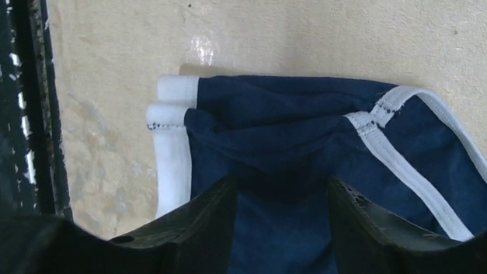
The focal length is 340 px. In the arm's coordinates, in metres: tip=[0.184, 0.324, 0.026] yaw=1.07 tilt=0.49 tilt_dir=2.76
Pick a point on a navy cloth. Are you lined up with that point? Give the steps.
Navy cloth: pixel (274, 137)
Spot straight below the gripper: (282, 175)
Error right in the picture ≈ -0.003 m
Error up in the picture ≈ 0.019 m
Picture right, in the arm's axes = (cos(yaw), sin(yaw)) = (cos(1.07), sin(1.07)) = (0.480, 0.877)
Picture up, in the arm's axes = (-sin(yaw), cos(yaw)) = (-0.877, 0.480)
Move = error right × picture right + error up × picture up = -0.003 × (0.480, 0.877) + 0.019 × (-0.877, 0.480) = (-0.018, 0.006) m
Target = tip + move = (0.184, 0.324) + (-0.018, 0.006) = (0.166, 0.330) m
Length of the move = √((-0.018)² + 0.006²) = 0.019 m
Lined up (within 0.02 m)? 0.019 < 0.02, so yes
